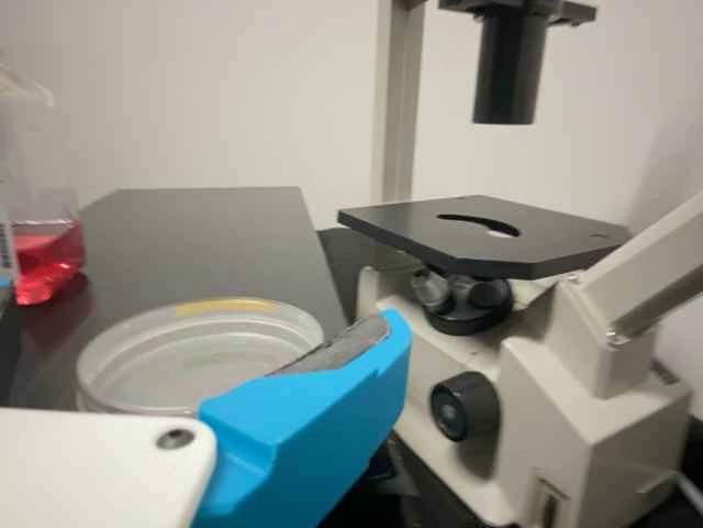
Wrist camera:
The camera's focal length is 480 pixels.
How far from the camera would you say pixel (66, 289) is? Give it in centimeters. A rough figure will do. It's roughly 31 cm from the lens.
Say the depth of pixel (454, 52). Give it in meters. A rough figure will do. Around 1.04 m.
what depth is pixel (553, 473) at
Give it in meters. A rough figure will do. About 0.30 m.
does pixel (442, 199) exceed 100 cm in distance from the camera No.
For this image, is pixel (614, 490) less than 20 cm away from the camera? No.
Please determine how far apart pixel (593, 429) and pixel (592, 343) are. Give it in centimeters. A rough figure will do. That's roughly 5 cm.
